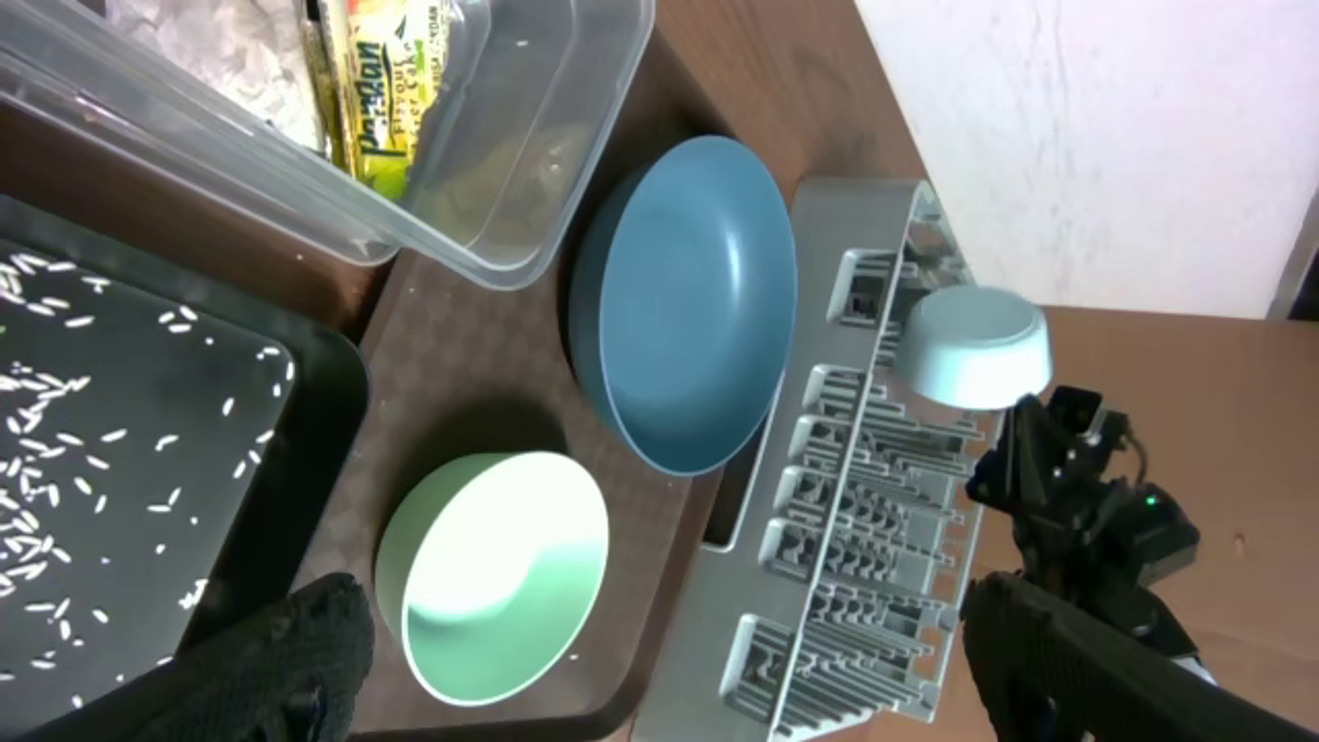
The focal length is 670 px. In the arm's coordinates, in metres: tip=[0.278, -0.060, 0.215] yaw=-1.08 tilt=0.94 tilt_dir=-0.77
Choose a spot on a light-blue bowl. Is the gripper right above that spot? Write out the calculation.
Light-blue bowl: pixel (685, 275)
Going straight down, the gripper lands at: (149, 386)
Gap right in the picture ≈ 0.298 m
Gap up in the picture ≈ 0.025 m
Picture right, in the arm's axes = (cos(yaw), sin(yaw)) = (cos(-1.08), sin(-1.08)) = (0.471, -0.882)
Picture up, in the arm's axes = (-sin(yaw), cos(yaw)) = (0.882, 0.471)
Move = gap right · picture right + gap up · picture up = 0.298 · (0.471, -0.882) + 0.025 · (0.882, 0.471) = (0.162, -0.251) m
New position = tip + move = (0.278, -0.060) + (0.162, -0.251) = (0.440, -0.311) m
Length of the move = √(0.162² + (-0.251)²) = 0.299 m
Lined up (within 0.02 m)? 0.299 ≥ 0.02, so no
